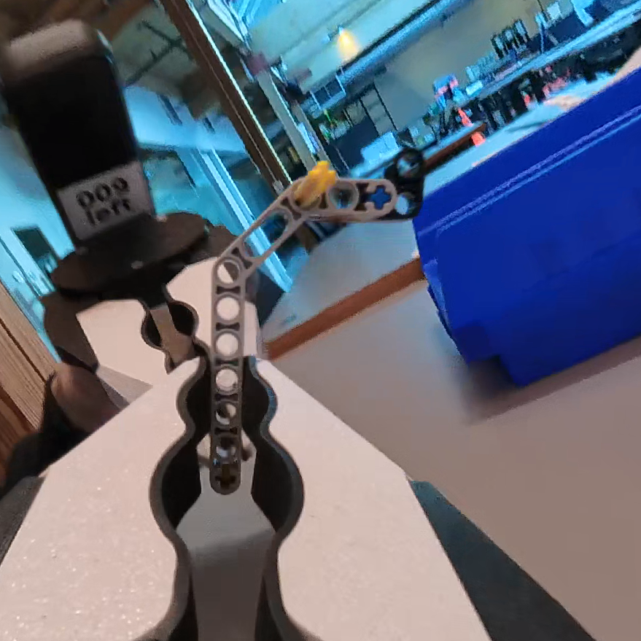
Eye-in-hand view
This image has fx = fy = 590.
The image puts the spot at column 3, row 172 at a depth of 474.3 cm.
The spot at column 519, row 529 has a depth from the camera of 24.0 cm.
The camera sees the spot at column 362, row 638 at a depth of 6.6 cm.
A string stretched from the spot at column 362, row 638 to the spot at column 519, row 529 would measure 19.5 cm.
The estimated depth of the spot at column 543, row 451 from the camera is 28.4 cm.
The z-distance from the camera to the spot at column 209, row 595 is 30.2 cm.
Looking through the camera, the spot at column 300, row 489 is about 9.0 cm away.
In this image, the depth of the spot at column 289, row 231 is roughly 12.8 cm.
